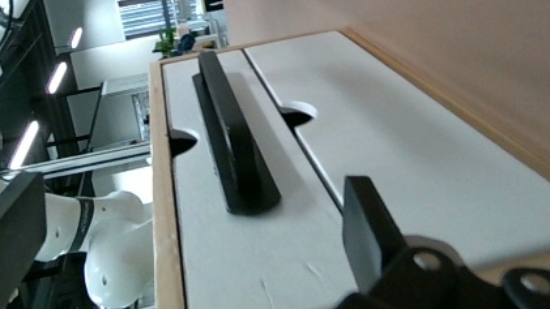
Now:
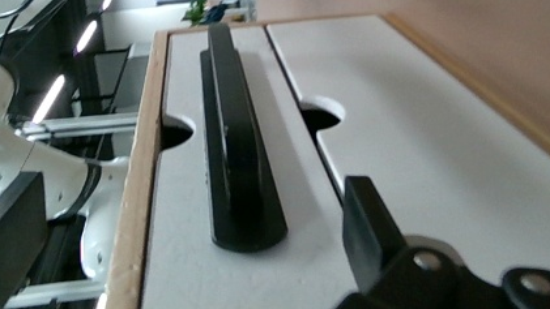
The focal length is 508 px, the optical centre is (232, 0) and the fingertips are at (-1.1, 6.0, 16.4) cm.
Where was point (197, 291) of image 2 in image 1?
[222, 244]
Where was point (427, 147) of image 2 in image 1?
[382, 131]
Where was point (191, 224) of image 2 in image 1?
[208, 204]
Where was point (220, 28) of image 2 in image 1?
[206, 54]
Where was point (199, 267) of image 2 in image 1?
[220, 230]
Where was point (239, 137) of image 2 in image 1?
[238, 133]
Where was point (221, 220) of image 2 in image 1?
[231, 197]
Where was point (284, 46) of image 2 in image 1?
[261, 64]
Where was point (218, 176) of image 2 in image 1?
[225, 166]
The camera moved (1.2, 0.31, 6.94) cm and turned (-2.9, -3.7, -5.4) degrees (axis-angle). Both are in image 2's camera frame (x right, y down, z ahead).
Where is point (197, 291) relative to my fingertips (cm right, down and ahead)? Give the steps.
Match in image 1: (222, 244)
Lens distortion: small
Without the rotation = (222, 244) rotated by (2.9, 3.7, 5.4) degrees = (233, 213)
Disparity in y = 213 - 291 = -78 px
Pixels from centre = 213 - 0 = 213 px
Depth = (focal length · move down - pixels from centre · move ahead) / disparity = (508 · 0.31 - 213 · 6.94) / (-78) = (157.48 - 1478.22) / (-78) = -1320.74 / (-78) = 16.9 cm
Right of the camera = (x - centre x) · depth / focal length = (197 - 232) · 16.9 / 508 = -1.2 cm
Down from the camera = (y - centre y) · depth / focal length = (291 - 0) · 16.9 / 508 = 9.7 cm
Offset = (right, down, depth) - fingertips = (-1.2, 9.7, 16.9) - (-1.1, 6.0, 16.4) = (-0.1, 3.7, 0.5) cm
Between the fingers? no
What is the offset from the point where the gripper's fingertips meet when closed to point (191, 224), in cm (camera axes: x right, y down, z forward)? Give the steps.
Match in image 1: (208, 204)
Lens distortion: small
Without the rotation = (208, 204) rotated by (2.9, 3.7, 5.4) degrees = (223, 173)
Disparity in y = 173 - 224 = -51 px
Pixels from centre = 173 - 0 = 173 px
Depth = (focal length · move down - pixels from centre · move ahead) / disparity = (508 · 0.31 - 173 · 6.94) / (-51) = (157.48 - 1200.62) / (-51) = -1043.14 / (-51) = 20.5 cm
Right of the camera = (x - centre x) · depth / focal length = (191 - 232) · 20.5 / 508 = -1.7 cm
Down from the camera = (y - centre y) · depth / focal length = (224 - 0) · 20.5 / 508 = 9.0 cm
Offset = (right, down, depth) - fingertips = (-1.7, 9.0, 20.5) - (-1.1, 6.0, 16.4) = (-0.6, 3.0, 4.1) cm
Between the fingers? no
